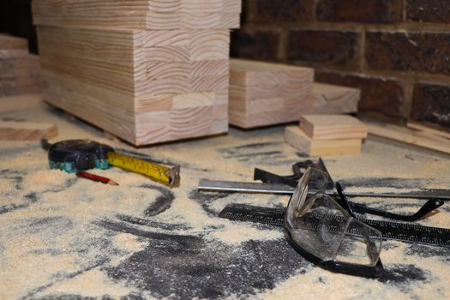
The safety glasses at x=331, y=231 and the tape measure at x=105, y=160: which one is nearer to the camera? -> The safety glasses is closer to the camera.
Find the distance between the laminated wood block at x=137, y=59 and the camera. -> Depth: 96.2 centimetres.
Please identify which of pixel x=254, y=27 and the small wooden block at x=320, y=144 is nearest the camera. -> Looks like the small wooden block at x=320, y=144.
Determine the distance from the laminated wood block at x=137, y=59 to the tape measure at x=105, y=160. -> About 14.2 centimetres apart.
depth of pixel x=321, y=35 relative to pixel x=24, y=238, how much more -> 49.9 centimetres farther.
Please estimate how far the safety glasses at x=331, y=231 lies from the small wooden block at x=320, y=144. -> Best guess: 27.6 centimetres.
